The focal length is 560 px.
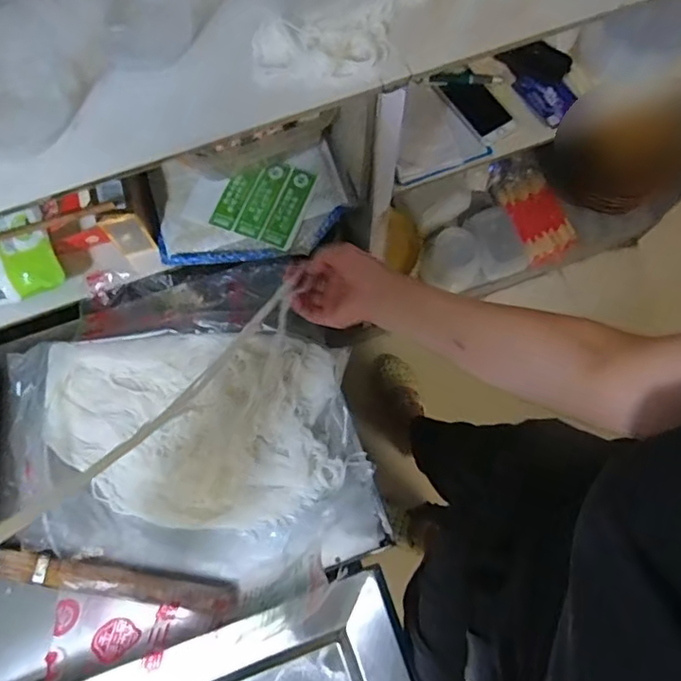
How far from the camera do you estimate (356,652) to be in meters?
0.562

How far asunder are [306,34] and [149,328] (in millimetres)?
386

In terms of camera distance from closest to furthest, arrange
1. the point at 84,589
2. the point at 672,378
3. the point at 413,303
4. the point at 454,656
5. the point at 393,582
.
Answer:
the point at 672,378 → the point at 454,656 → the point at 413,303 → the point at 84,589 → the point at 393,582

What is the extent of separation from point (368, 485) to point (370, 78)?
449mm

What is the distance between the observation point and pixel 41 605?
0.642 meters

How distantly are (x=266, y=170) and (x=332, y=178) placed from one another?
0.090 metres

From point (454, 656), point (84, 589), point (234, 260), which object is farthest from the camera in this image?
point (234, 260)

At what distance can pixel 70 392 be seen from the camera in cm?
69.0

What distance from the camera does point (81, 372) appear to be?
694mm

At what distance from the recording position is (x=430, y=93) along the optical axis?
787 mm

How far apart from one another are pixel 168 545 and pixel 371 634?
10.17 inches

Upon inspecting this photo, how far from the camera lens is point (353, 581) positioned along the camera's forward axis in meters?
0.577

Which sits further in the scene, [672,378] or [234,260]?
[234,260]

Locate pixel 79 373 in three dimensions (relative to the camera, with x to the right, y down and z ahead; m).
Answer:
(-0.324, 0.041, 0.695)

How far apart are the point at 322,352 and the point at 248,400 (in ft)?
0.357

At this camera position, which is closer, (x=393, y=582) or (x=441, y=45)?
(x=441, y=45)

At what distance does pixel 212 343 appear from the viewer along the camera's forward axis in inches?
27.68

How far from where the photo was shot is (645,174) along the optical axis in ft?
3.801

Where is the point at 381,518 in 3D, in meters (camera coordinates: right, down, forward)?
(0.049, 0.213, 0.668)

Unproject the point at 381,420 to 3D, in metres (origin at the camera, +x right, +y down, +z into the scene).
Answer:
(0.101, 0.195, 1.367)

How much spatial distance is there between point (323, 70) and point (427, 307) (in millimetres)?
246

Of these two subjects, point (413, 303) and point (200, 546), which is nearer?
point (413, 303)

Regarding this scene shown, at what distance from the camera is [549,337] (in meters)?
0.435
